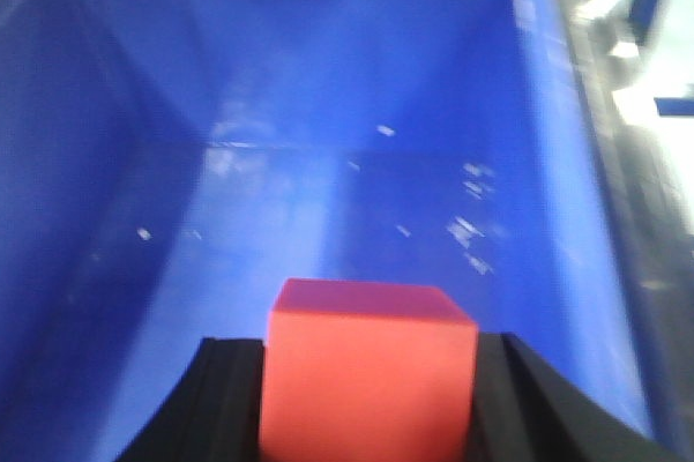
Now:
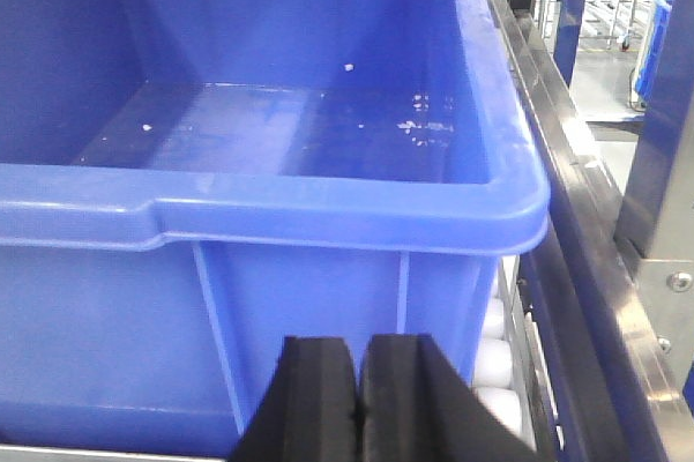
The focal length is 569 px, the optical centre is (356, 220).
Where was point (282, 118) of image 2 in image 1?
[307, 214]
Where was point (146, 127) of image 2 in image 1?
[144, 234]
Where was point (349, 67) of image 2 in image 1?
[389, 133]
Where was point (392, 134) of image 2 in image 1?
[444, 247]
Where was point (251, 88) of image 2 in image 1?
[266, 152]
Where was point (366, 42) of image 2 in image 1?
[411, 104]
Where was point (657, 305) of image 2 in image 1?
out of view
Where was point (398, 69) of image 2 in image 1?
[451, 132]
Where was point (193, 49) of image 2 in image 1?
[192, 109]
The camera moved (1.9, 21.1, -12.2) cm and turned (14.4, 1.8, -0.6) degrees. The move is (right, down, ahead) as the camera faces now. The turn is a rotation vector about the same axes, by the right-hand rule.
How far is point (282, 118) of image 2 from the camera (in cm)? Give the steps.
Match in image 1: (307, 214)
Lens distortion: small
With the camera's turn undone = (307, 214) rotated by (-14.4, -1.8, 0.6) degrees = (286, 359)
Shift in y = 359 - 118 = 241 px
Pixels from centre = 359 - 220 = 139 px
Depth = (focal length × move down - pixels from centre × move ahead) / shift = (569 × 21.1 - 139 × (-12.2)) / 241 = (12005.9 - (-1695.8)) / 241 = 13701.7 / 241 = 56.9 cm
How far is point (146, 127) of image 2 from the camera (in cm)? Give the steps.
Match in image 1: (144, 234)
Lens distortion: small
With the camera's turn undone = (144, 234) rotated by (-14.4, -1.8, 0.6) degrees = (114, 380)
Shift in y = 380 - 127 = 253 px
Pixels from centre = 380 - 220 = 160 px
Depth = (focal length × move down - pixels from centre × move ahead) / shift = (569 × 21.1 - 160 × (-12.2)) / 253 = (12005.9 - (-1952)) / 253 = 13957.9 / 253 = 55.2 cm
